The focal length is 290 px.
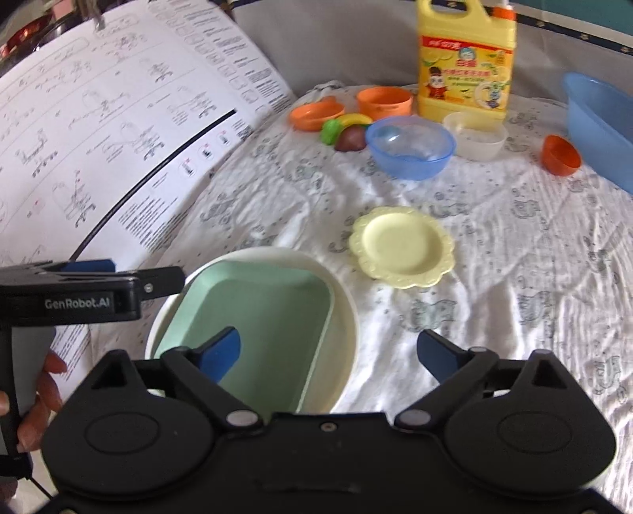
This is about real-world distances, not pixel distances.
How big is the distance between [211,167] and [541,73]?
65.3 cm

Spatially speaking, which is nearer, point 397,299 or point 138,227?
point 397,299

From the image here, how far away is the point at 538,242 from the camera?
251 mm

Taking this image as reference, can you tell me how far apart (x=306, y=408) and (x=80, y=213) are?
15.90 inches

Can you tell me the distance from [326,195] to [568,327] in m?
0.29

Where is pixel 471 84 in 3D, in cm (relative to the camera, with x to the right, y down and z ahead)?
(21.4, -26.4, 34.1)

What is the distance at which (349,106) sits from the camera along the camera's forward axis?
1.557ft

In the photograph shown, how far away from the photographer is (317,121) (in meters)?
0.42

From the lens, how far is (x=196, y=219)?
357 mm

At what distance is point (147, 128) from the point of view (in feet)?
1.27

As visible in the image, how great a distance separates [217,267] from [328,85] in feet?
1.57

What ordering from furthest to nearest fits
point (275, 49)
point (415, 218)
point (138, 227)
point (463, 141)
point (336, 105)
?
point (275, 49) > point (336, 105) > point (138, 227) > point (463, 141) > point (415, 218)

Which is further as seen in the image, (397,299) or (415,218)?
(415,218)

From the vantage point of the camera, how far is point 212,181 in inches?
15.75

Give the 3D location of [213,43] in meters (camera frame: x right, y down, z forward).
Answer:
(-0.258, -0.491, 0.492)

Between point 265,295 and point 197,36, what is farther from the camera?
point 197,36

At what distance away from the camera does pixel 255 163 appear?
416 mm

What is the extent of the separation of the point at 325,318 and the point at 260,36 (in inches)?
28.24

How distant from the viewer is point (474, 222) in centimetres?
28.0

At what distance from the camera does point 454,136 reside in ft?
1.09

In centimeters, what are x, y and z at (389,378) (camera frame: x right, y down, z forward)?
(4.5, 8.6, 20.0)

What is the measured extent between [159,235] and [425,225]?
36.0 centimetres

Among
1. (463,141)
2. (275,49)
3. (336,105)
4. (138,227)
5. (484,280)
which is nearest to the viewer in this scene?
(484,280)
